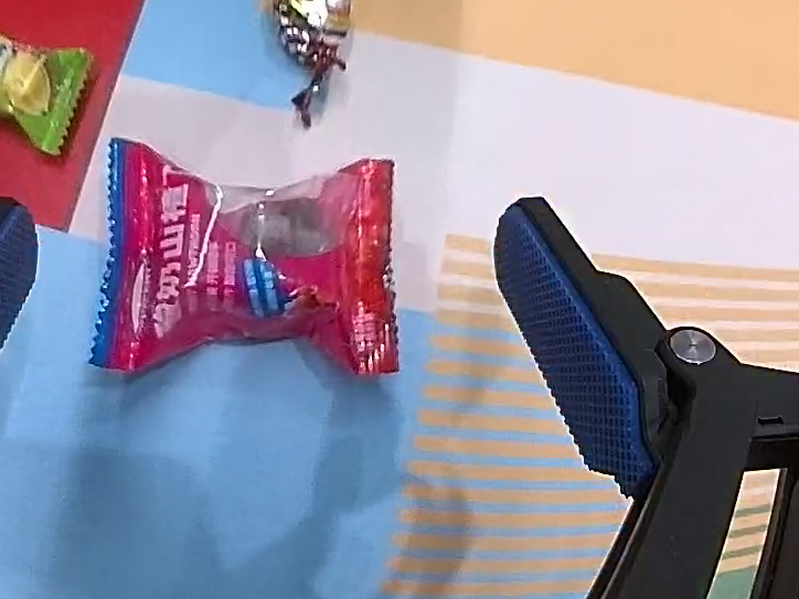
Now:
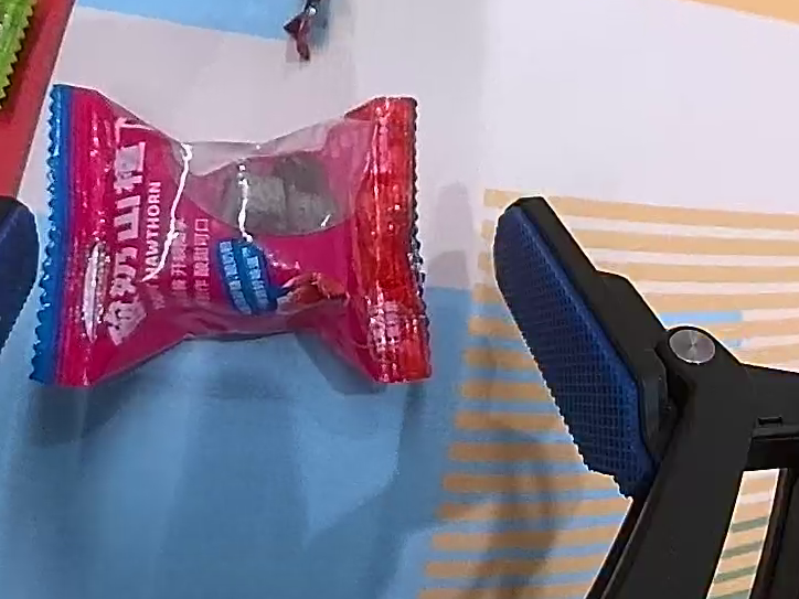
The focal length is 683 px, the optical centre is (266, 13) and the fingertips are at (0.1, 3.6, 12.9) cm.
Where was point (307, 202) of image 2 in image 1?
[307, 235]
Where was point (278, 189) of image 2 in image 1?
[286, 224]
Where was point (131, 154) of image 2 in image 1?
[176, 193]
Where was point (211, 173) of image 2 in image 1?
[235, 210]
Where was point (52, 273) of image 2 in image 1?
[111, 282]
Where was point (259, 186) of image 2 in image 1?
[271, 221]
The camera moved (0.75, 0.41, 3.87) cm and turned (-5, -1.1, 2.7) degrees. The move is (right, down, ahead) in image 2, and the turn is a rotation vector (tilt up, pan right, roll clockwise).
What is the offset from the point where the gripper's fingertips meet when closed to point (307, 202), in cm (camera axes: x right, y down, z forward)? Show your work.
In image 1: (307, 235)
Lens distortion: too large to triangulate
Depth by eye ≈ 11.3 cm
Right of the camera = (x - centre x) × depth / focal length = (307 - 266) × 11.3 / 683 = 0.7 cm
Down from the camera = (y - centre y) × depth / focal length = (202 - 13) × 11.3 / 683 = 3.1 cm
Offset = (right, down, depth) - fingertips = (0.7, 3.1, 11.3) - (0.1, 3.6, 12.9) = (0.6, -0.5, -1.6) cm
Between the fingers? yes
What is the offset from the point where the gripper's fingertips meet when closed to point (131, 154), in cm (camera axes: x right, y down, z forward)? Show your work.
In image 1: (176, 193)
Lens distortion: small
Without the rotation = (176, 193) rotated by (5, 1.1, -2.7) degrees = (198, 134)
Shift in x = 198 - 131 = 67 px
Pixels from centre = 198 - 266 = -68 px
Depth = (focal length × move right - pixels from centre × move ahead) / shift = (683 × 0.75 - (-68) × 3.87) / 67 = (512.25 - (-263.16)) / 67 = 775.41 / 67 = 11.6 cm
Right of the camera = (x - centre x) × depth / focal length = (131 - 266) × 11.6 / 683 = -2.3 cm
Down from the camera = (y - centre y) × depth / focal length = (154 - 13) × 11.6 / 683 = 2.4 cm
Offset = (right, down, depth) - fingertips = (-2.3, 2.4, 11.6) - (0.1, 3.6, 12.9) = (-2.4, -1.2, -1.3) cm
Between the fingers? maybe
